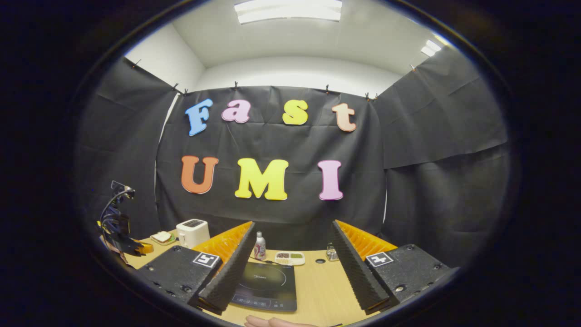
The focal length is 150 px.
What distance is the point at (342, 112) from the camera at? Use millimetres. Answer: 1099 millimetres.
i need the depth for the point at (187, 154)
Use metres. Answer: About 0.957 metres.
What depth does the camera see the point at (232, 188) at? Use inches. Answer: The point at (232, 188) sits about 37.4 inches away.
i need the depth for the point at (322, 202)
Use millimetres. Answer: Maybe 941 millimetres.
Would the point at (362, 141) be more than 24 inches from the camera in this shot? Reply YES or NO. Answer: YES
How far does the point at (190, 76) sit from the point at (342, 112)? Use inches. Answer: It's about 101.8 inches.
